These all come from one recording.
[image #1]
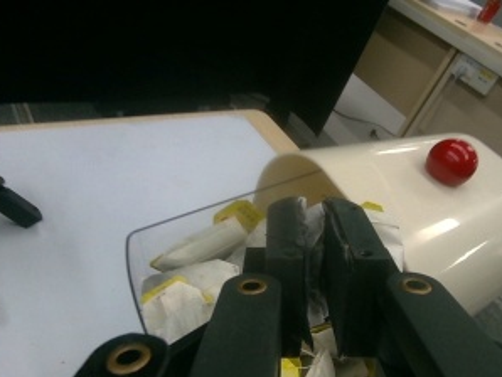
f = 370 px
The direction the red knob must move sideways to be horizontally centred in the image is left.
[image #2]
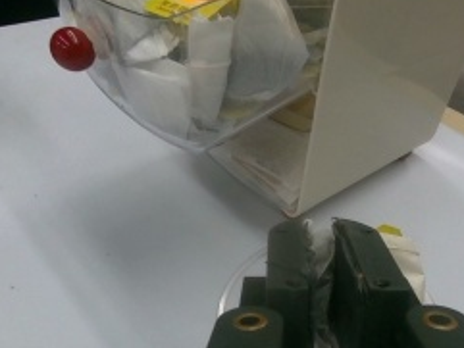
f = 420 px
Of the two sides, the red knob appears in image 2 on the left.
